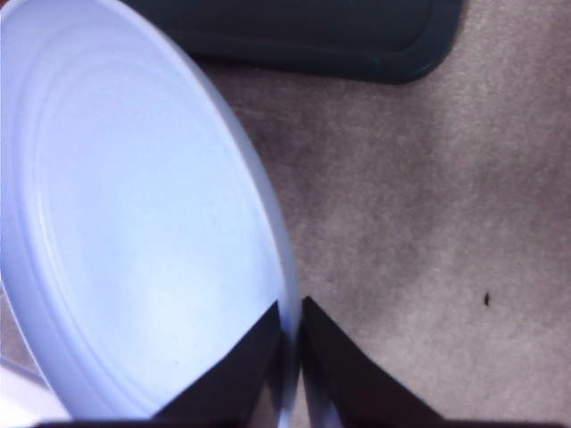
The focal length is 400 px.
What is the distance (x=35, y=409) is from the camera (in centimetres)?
26.9

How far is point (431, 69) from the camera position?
0.582ft

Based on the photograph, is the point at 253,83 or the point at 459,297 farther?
the point at 253,83

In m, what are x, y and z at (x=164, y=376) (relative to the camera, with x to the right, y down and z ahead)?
(-0.057, 0.072, 0.179)

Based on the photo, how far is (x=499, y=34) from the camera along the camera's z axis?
173 millimetres

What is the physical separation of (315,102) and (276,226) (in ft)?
0.40

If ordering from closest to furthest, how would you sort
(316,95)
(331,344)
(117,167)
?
(331,344)
(117,167)
(316,95)

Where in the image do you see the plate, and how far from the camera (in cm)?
(135,224), 17.2 cm

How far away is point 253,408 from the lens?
0.222 feet

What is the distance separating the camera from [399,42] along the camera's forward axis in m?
0.18

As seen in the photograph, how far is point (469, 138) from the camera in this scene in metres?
0.18

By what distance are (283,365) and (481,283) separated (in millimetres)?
116

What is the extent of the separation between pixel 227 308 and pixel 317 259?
6.8 centimetres

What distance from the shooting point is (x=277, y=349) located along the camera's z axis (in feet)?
0.30

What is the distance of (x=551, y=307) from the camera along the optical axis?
6.62 inches

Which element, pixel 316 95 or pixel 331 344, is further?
pixel 316 95

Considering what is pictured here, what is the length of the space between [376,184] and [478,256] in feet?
0.18

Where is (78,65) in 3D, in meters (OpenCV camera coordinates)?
(-0.080, -0.055, 0.150)
